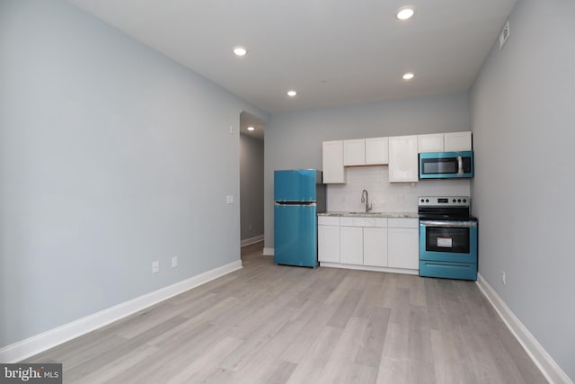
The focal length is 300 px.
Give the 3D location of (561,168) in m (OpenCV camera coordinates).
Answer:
(1.64, -0.14, 1.81)

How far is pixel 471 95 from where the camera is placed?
14.8 ft

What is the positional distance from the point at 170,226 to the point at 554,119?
3575 mm

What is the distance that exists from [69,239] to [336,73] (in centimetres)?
352

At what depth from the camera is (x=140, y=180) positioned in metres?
3.18

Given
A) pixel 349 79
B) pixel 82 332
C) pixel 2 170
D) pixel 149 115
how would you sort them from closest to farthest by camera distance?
pixel 2 170 → pixel 82 332 → pixel 149 115 → pixel 349 79

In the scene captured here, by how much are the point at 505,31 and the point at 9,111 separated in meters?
4.16

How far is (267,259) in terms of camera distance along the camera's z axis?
562cm

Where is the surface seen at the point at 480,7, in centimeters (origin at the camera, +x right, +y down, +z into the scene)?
(168, -161, 263)

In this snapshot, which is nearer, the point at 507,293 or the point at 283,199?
the point at 507,293

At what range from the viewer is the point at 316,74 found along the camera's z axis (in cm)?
408

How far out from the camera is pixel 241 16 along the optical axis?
277 centimetres

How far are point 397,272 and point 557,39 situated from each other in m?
3.48

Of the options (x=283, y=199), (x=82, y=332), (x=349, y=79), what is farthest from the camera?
(x=283, y=199)

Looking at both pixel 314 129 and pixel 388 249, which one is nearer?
pixel 388 249

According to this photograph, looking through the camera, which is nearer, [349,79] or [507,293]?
[507,293]

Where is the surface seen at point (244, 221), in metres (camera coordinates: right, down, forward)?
(-1.03, 0.71, 7.27)

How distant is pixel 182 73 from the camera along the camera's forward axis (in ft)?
12.4

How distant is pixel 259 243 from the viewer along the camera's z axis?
7.50 m

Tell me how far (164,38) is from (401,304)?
377 centimetres

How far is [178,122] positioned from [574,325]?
3.87 m

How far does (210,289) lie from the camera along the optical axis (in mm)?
3812

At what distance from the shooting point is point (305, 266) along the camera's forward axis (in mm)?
5051
